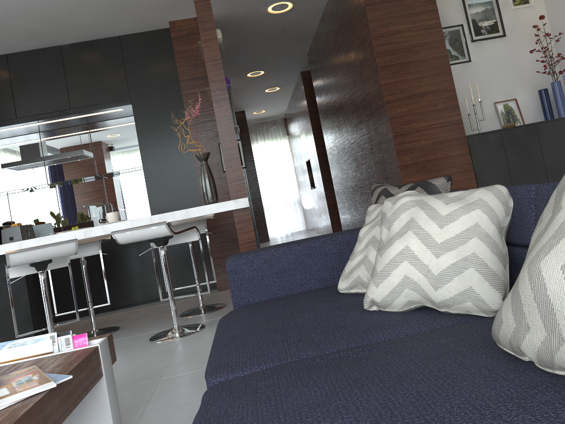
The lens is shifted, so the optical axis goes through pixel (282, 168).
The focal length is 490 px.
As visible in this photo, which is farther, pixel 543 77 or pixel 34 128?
pixel 34 128

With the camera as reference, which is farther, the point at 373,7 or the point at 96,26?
the point at 96,26

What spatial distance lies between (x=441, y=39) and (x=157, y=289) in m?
3.26

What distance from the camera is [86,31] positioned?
444 centimetres

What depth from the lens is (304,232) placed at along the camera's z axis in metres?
9.67

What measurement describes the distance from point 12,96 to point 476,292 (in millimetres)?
4598

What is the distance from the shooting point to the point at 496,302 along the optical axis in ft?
3.98

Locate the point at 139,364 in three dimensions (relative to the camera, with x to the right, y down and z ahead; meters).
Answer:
(-0.74, 1.02, 2.54)

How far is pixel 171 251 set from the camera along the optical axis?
14.9ft

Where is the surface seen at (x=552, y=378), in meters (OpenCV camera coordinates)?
(0.44, 0.34, 0.79)

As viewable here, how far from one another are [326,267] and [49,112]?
3572 millimetres

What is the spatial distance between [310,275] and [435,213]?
808mm

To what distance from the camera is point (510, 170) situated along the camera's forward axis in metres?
3.70

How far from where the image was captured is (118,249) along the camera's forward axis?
4516 millimetres

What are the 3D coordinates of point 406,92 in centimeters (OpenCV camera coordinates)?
(93, -57, 365)

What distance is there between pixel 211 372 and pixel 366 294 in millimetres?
495

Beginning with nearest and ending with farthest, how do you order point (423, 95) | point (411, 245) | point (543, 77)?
1. point (411, 245)
2. point (423, 95)
3. point (543, 77)

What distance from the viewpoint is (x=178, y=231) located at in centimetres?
298

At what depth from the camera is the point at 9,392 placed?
3.99 feet

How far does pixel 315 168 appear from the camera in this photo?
761cm

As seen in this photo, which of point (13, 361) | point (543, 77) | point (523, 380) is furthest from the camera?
point (543, 77)

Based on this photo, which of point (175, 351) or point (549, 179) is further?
point (549, 179)

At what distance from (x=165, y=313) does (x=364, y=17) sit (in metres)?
2.78
